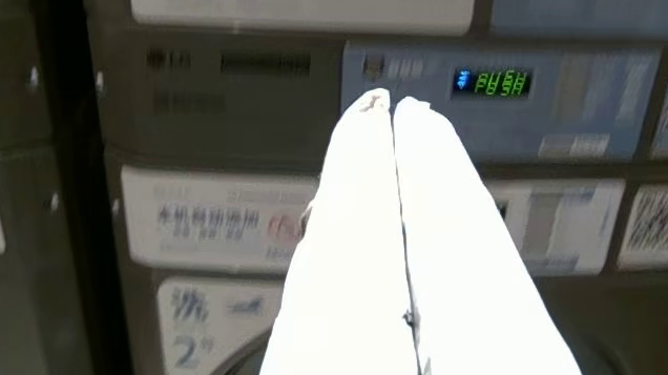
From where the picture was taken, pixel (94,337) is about 80.9 cm away.
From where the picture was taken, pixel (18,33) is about 61.1 cm away.
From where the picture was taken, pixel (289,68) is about 60.2 cm away.
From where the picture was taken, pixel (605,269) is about 73.2 cm away.
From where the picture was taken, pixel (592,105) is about 63.2 cm away.
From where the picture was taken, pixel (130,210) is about 68.4 cm away.
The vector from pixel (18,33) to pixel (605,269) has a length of 61.6 cm.
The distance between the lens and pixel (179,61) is 60.0 cm.
